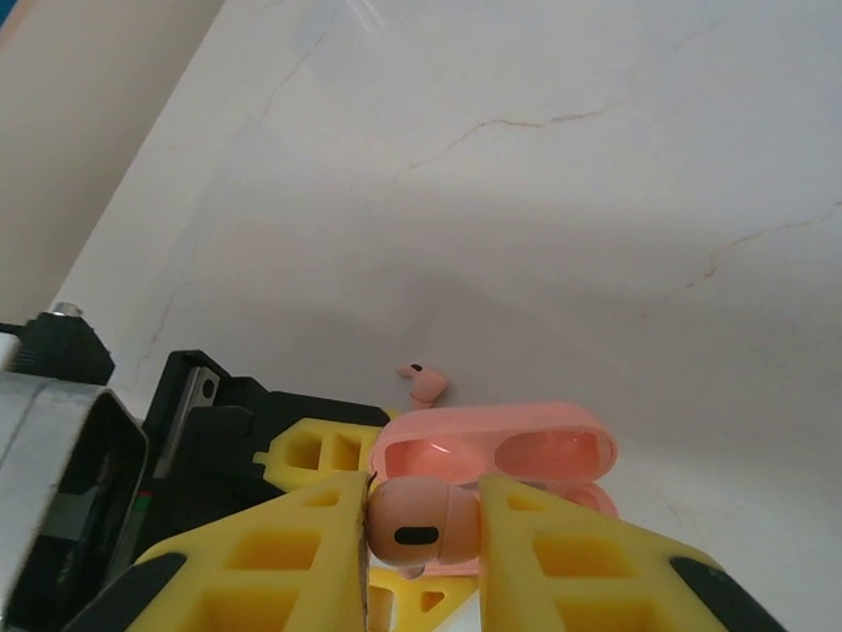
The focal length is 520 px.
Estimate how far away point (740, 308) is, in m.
0.206
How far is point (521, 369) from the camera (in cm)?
24.4
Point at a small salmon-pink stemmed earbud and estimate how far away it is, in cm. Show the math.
Position in the image: (422, 520)
Opposite edges: (422, 477), (422, 569)
Apparent size = 569 − 477 = 92 px
Physical size ≈ 1.6 cm
Distance from the camera = focal length × physical size / apparent size = 520 × 1.6 / 92 = 9.0 cm
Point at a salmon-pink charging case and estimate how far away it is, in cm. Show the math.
Position in the image: (554, 447)
Opposite edges: (385, 428), (613, 462)
Apparent size = √((613 − 385)² + (462 − 428)²) = 231 px
Physical size ≈ 5.6 cm
Distance from the camera = focal length × physical size / apparent size = 520 × 5.6 / 231 = 12.6 cm
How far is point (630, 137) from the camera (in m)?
0.257
